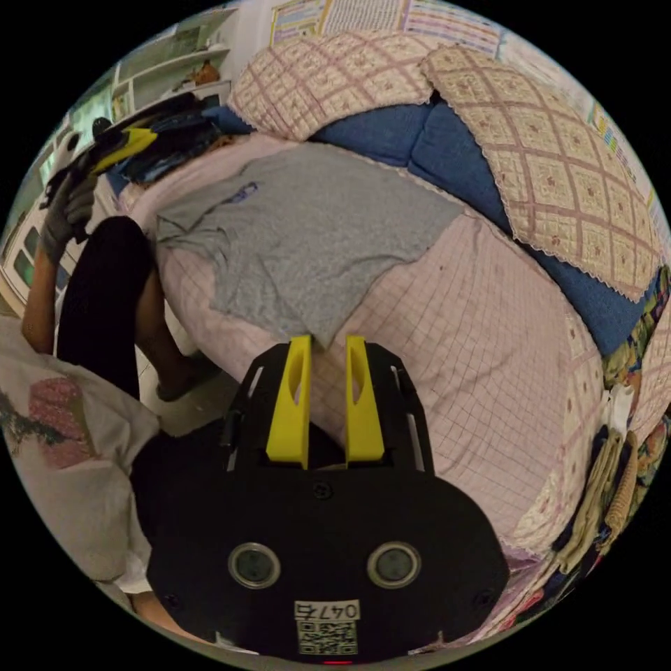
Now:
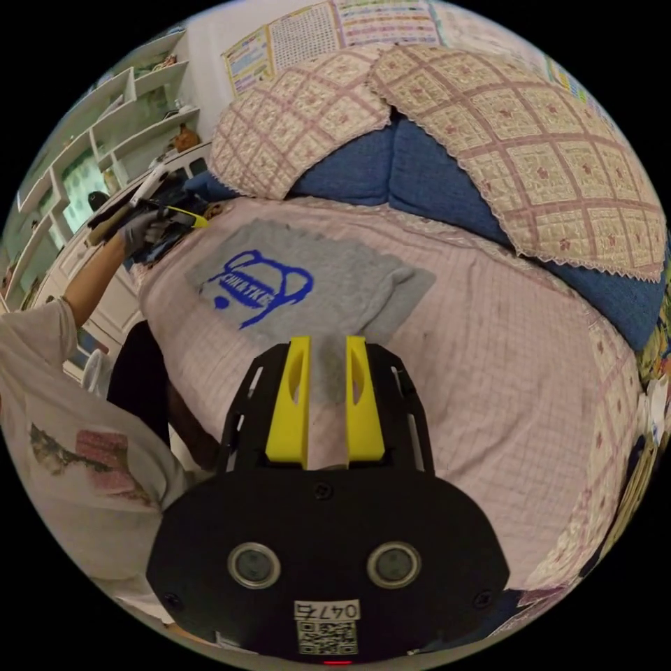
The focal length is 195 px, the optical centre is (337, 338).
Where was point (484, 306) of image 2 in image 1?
[485, 263]
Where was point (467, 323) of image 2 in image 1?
[473, 270]
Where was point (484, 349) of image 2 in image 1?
[486, 292]
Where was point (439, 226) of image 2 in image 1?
[450, 197]
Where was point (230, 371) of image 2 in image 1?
[254, 266]
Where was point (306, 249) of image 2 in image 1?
[334, 182]
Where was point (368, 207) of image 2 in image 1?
[388, 166]
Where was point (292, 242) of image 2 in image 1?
[318, 174]
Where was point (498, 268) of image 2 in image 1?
[497, 242]
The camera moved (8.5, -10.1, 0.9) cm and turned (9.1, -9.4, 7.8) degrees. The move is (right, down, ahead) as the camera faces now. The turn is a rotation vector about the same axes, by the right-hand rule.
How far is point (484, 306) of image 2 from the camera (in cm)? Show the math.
Same point in image 1: (485, 263)
Lens distortion: too large to triangulate
Depth ≈ 30.0 cm
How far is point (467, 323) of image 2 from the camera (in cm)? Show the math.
Same point in image 1: (473, 270)
Lens distortion: too large to triangulate
Depth ≈ 28.6 cm
